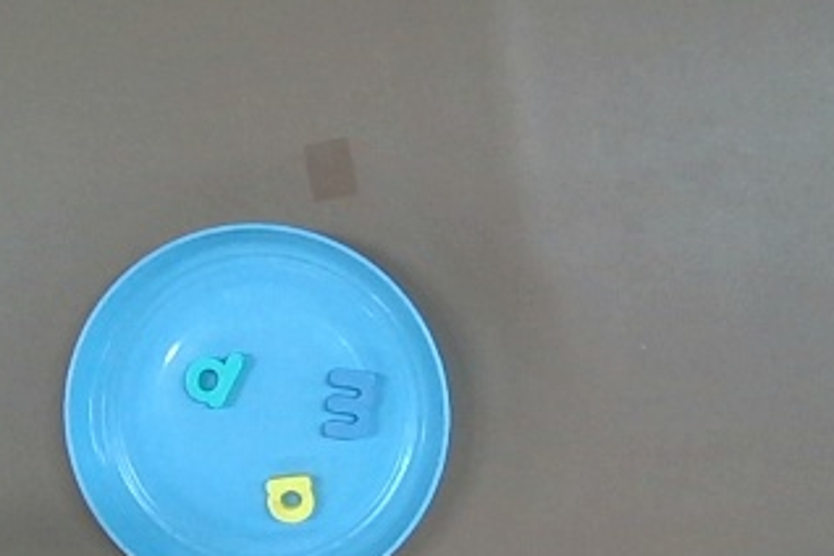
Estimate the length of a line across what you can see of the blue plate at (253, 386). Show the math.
Actual size ≈ 19.7 cm
Opposite edges: (66, 415), (449, 415)
Apparent size = 449 − 66 = 383 px
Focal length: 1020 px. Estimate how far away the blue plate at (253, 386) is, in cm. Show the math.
Depth = focal length × actual size ÷ apparent size = 1020 × 19.7 ÷ 383 = 52.5 cm
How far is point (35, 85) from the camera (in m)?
0.529
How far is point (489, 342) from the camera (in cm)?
54.4
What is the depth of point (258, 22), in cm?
52.6
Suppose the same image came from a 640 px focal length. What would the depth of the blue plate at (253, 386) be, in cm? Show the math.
Depth = focal length × actual size ÷ apparent size = 640 × 19.7 ÷ 383 = 32.9 cm
